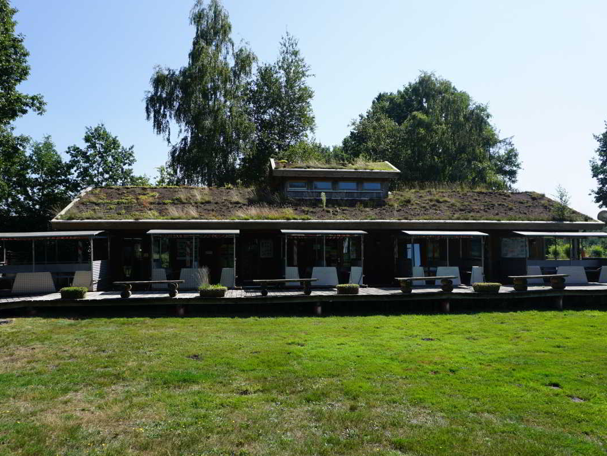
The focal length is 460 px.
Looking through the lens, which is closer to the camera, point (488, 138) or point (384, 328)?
point (384, 328)

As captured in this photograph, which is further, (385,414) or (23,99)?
(23,99)

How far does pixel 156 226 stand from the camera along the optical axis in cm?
1525

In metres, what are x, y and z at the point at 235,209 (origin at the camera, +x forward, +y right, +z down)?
(17.34, -2.57, -0.70)

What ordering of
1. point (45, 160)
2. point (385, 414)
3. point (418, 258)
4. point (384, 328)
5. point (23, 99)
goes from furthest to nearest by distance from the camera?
point (45, 160), point (23, 99), point (418, 258), point (384, 328), point (385, 414)

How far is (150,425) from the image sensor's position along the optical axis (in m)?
5.52

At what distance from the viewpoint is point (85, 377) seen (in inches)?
286

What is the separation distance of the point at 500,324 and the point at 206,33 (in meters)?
27.7

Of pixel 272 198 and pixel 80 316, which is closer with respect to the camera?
pixel 80 316

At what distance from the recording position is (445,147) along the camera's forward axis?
3695cm

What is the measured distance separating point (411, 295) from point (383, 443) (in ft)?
30.1

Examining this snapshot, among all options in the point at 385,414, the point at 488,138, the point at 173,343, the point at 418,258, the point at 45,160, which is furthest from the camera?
the point at 488,138

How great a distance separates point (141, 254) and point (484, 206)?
14.0 m

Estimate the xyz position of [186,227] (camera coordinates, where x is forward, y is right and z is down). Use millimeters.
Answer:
(15534, -3943, -12)

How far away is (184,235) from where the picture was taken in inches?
590

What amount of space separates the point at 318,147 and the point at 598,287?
1005 inches

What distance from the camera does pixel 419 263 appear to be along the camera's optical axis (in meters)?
17.3

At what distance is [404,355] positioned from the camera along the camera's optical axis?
28.6 feet

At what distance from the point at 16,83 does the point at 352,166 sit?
17841 millimetres

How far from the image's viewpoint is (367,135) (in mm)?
40538

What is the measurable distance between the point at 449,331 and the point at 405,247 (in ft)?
21.9

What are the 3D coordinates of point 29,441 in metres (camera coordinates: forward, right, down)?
(5.08, -3.03, 2.35)

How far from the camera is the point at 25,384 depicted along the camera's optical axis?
22.7 ft
